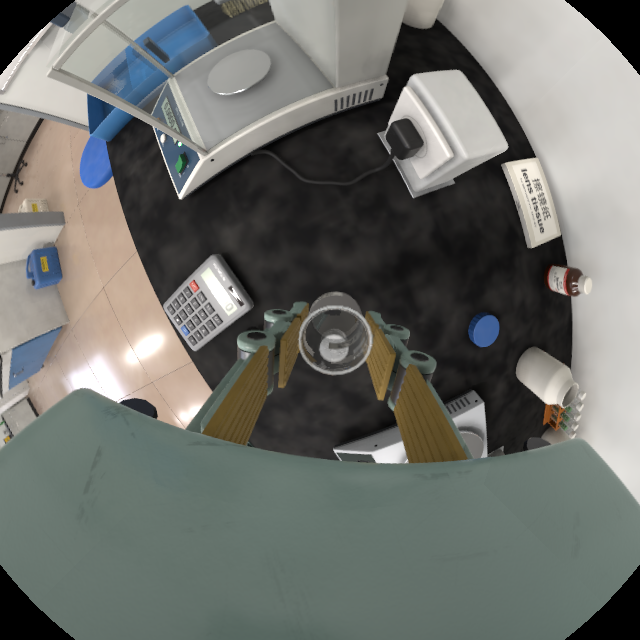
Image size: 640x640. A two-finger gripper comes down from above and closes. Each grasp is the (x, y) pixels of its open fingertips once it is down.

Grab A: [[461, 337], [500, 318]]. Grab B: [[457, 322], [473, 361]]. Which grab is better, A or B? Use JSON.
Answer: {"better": "A", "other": "slips"}

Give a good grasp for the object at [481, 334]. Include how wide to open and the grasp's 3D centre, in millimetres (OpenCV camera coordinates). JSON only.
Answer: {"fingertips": [[470, 348], [492, 308]], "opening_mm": 77, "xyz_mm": [269, 14, 341]}

